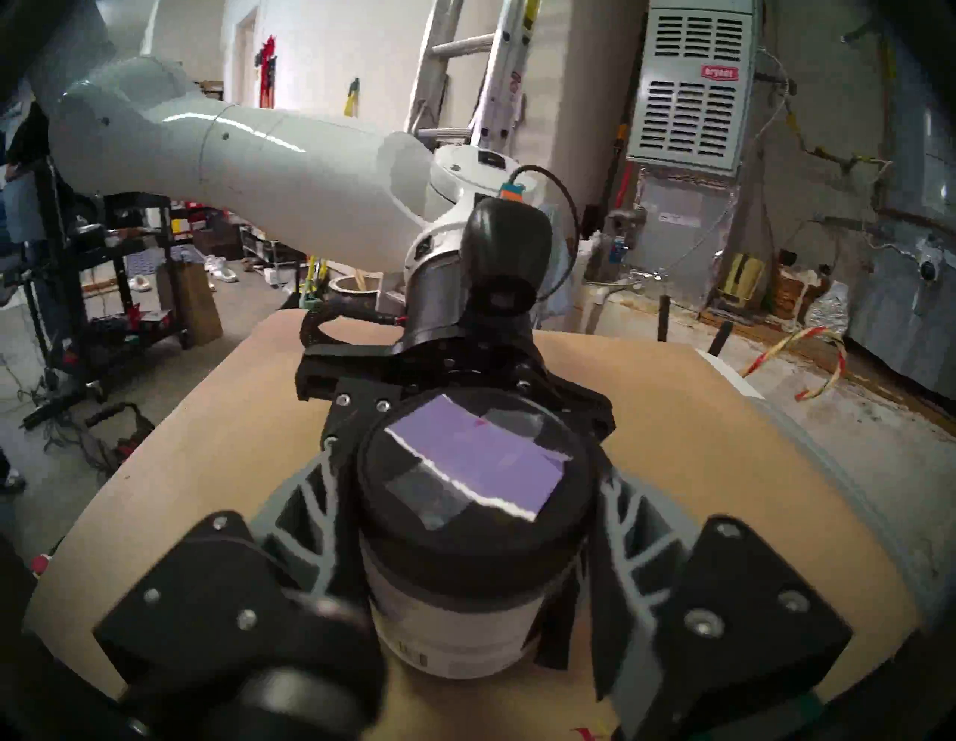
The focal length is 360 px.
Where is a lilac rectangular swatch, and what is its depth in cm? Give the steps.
Position in the image: (496, 467)
Edge pixels: (401, 419), (550, 494)
Apparent size = sqrt((550 - 401)^2 + (494 - 419)^2) = 167 px
Real size ≈ 4.9 cm
Distance = focal length * real size / apparent size = 360 * 4.9 / 167 = 10.6 cm
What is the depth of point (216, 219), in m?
3.58
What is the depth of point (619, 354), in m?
0.36
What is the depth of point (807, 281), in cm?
108.5
